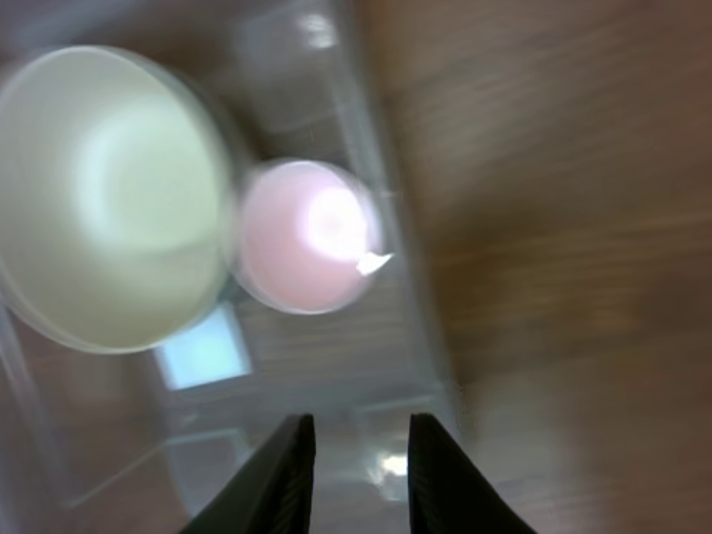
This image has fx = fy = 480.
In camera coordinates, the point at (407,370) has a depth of 344 mm.
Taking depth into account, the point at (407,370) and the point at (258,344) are 114 mm apart.
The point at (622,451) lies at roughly 319 mm from the camera.
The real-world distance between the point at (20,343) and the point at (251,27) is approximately 341 mm.
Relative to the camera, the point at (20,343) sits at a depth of 424 mm.
